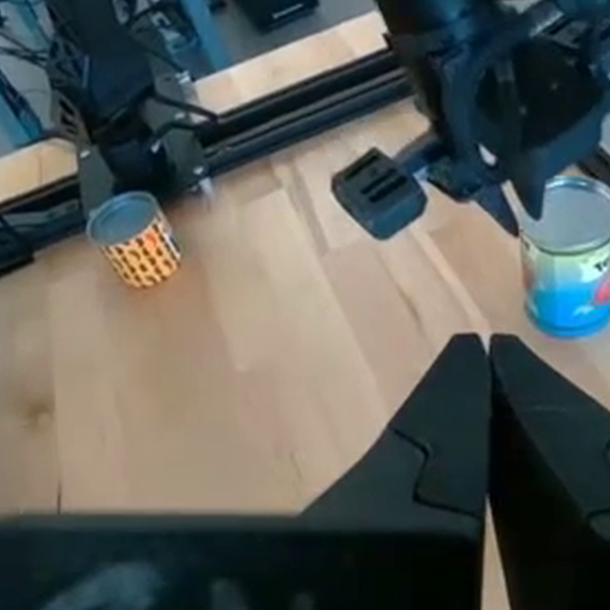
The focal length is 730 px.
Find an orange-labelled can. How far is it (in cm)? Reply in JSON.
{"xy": [128, 230], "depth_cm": 61.4}
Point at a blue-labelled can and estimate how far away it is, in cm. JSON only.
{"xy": [573, 237], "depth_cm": 46.3}
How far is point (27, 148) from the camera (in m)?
0.829
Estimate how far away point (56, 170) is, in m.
0.784
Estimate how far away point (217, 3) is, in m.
2.873
